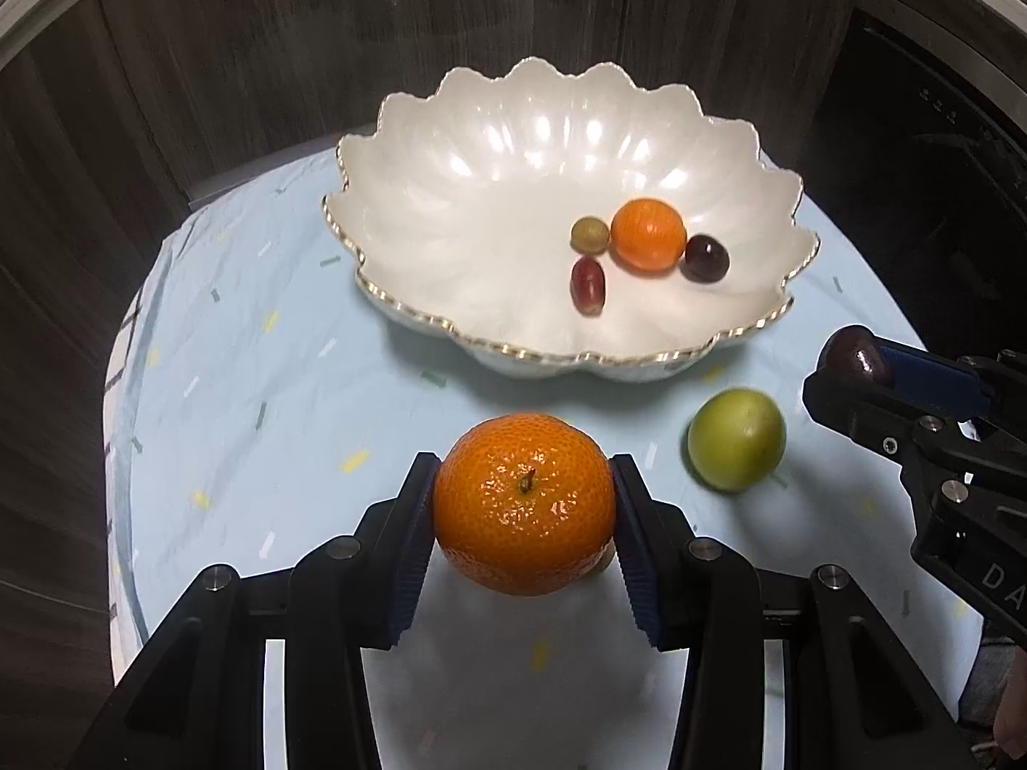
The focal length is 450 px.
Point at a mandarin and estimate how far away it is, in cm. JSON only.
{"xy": [522, 498], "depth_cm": 9.2}
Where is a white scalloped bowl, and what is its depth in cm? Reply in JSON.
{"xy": [457, 207], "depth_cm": 29.3}
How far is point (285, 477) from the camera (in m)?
0.19
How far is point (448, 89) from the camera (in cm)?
29.2
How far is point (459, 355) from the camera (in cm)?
23.7
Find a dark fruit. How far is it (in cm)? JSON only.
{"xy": [708, 259], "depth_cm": 24.4}
